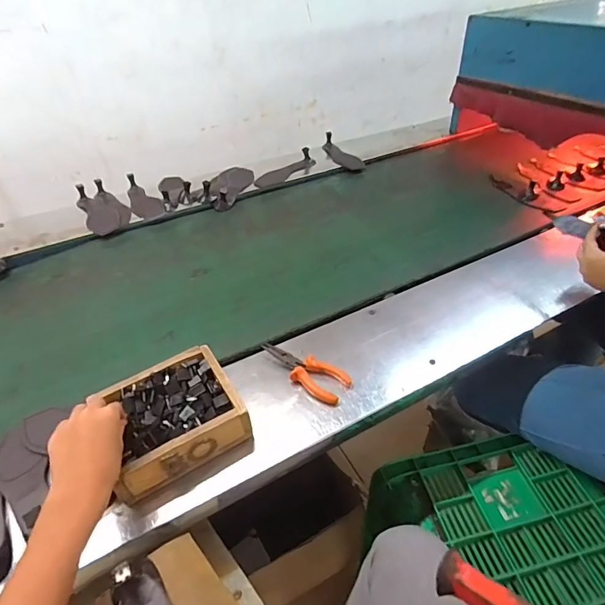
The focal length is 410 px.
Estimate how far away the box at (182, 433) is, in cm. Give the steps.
Edge pixels: (114, 491), (251, 423)
Actual size parallel to the image plane: about 21.3 cm
Size in the image = sqrt((251 - 114)^2 + (491 - 423)^2) = 153 px
Depth = focal length * actual size / size in the image = 410 * 21.3 / 153 = 57.1 cm
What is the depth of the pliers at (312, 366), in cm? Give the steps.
Edge pixels: (270, 344), (347, 387)
Actual size parallel to the image plane: about 14.0 cm
Size in the image = sqrt((347 - 270)^2 + (387 - 344)^2) = 88 px
Depth = focal length * actual size / size in the image = 410 * 14.0 / 88 = 65.2 cm
